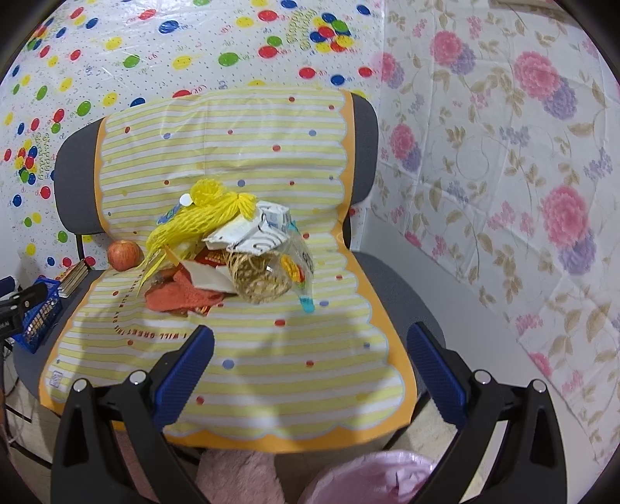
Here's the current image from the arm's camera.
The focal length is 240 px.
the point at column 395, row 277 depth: 42.3 centimetres.
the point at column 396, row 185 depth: 67.3 centimetres.
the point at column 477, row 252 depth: 44.6 centimetres.
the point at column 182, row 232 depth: 30.9 centimetres.
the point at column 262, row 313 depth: 34.5 centimetres.
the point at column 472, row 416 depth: 4.7 centimetres.
